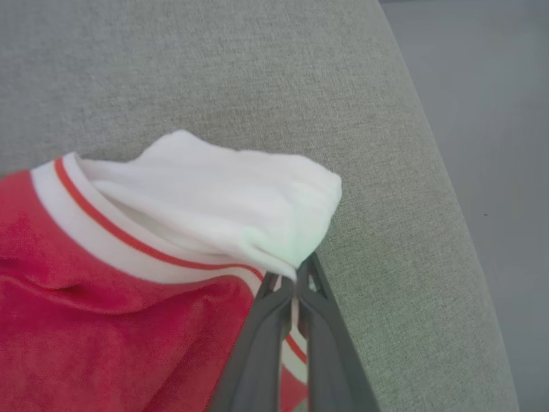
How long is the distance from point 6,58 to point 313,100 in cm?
18.6

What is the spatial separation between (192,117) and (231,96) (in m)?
0.027

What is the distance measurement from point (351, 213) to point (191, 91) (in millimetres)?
120

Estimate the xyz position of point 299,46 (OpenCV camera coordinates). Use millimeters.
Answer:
(17, -107, 196)

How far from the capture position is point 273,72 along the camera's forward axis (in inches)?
7.37

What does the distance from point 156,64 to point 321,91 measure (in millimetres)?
103

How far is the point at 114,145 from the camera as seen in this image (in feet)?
0.527

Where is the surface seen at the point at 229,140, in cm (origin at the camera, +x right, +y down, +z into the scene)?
(-2.6, -3.7, 16.8)

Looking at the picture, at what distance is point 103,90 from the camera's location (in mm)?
173

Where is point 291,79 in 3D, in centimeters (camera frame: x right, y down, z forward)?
(1.1, -8.0, 18.6)

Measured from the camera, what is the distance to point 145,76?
0.585ft

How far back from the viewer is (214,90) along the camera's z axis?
179mm

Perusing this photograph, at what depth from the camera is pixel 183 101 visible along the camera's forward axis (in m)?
0.174

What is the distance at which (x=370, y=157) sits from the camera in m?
0.174

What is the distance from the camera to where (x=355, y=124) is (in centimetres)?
18.1

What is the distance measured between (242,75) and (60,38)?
0.114 m

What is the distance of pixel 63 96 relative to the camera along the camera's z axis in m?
0.169

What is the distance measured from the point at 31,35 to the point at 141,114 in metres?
0.094
